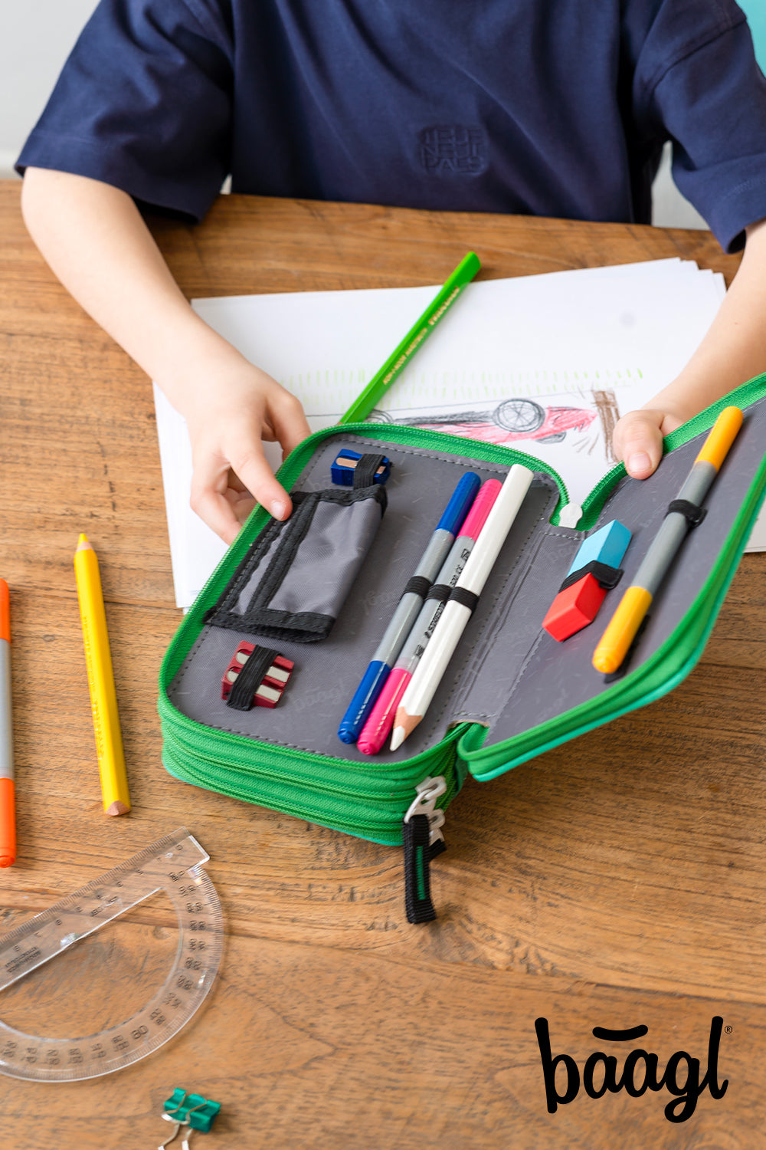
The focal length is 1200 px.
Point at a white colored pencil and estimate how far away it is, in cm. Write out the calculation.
Location: (459, 611)
Edges: (393, 749), (524, 468)
Apparent size = sqrt((524 - 393)^2 + (749 - 468)^2) = 310 px
Actual size: about 15.6 cm
Depth = focal length * actual size / apparent size = 1200 * 15.6 / 310 = 60.4 cm
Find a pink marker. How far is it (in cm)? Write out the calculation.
Location: (425, 622)
Edges: (365, 754), (494, 480)
Apparent size = sqrt((494 - 365)^2 + (754 - 480)^2) = 303 px
Actual size: about 15.1 cm
Depth = focal length * actual size / apparent size = 1200 * 15.1 / 303 = 59.8 cm
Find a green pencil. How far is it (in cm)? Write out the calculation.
Location: (412, 340)
Edges: (349, 422), (476, 255)
Apparent size = sqrt((476 - 349)^2 + (422 - 255)^2) = 210 px
Actual size: about 14.3 cm
Depth = focal length * actual size / apparent size = 1200 * 14.3 / 210 = 81.7 cm
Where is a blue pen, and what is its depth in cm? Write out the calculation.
Location: (409, 607)
Edges: (342, 740), (473, 474)
Apparent size = sqrt((473 - 342)^2 + (740 - 474)^2) = 297 px
Actual size: about 15.2 cm
Depth = focal length * actual size / apparent size = 1200 * 15.2 / 297 = 61.4 cm
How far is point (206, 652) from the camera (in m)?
0.613
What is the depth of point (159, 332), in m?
0.779
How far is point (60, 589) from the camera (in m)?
0.687
